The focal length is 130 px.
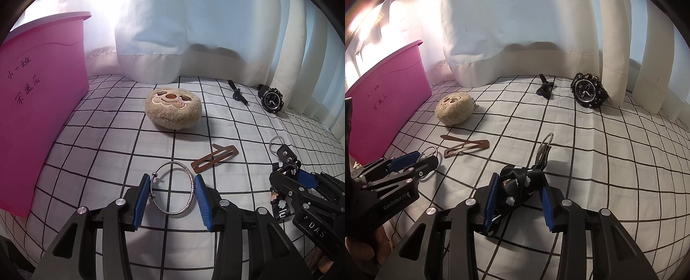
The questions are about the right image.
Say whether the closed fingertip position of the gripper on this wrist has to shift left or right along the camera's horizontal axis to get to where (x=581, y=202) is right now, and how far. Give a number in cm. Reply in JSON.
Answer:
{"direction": "right", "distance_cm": 5.9}

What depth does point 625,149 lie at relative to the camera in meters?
0.138

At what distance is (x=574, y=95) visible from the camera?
201 mm

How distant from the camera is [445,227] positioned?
0.207ft

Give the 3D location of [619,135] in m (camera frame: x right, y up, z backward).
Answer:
(0.149, 0.018, -0.154)

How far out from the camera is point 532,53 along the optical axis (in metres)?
0.258

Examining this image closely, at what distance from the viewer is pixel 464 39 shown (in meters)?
0.200

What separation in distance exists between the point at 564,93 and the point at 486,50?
0.641 ft

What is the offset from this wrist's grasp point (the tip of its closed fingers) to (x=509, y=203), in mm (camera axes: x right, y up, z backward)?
(-9, -10, 26)

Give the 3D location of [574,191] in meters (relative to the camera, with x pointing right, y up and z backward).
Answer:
(0.055, -0.044, -0.118)

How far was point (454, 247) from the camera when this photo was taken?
4.2 centimetres

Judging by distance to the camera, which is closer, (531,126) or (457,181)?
(457,181)

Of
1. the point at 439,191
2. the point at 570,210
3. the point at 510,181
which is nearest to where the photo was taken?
the point at 570,210

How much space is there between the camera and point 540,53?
0.252m

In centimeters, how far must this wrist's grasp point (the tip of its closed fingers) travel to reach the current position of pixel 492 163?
4.2

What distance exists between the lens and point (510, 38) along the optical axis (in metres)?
0.239

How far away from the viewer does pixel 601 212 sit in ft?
0.210

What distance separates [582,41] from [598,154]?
22.2 cm

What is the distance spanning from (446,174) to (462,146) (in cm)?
4.5

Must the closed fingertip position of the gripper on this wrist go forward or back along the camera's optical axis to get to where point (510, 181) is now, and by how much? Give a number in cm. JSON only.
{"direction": "back", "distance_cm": 2.5}

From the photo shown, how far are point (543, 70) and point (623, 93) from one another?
0.192m

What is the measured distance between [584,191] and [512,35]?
338mm

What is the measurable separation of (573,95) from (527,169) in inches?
7.44

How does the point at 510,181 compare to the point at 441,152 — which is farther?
the point at 441,152

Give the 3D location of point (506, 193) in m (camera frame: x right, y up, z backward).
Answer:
(-0.010, -0.037, -0.103)

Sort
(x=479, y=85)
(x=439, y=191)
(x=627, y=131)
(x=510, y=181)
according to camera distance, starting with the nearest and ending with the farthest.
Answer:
(x=510, y=181)
(x=439, y=191)
(x=627, y=131)
(x=479, y=85)

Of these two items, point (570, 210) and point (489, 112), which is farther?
point (489, 112)
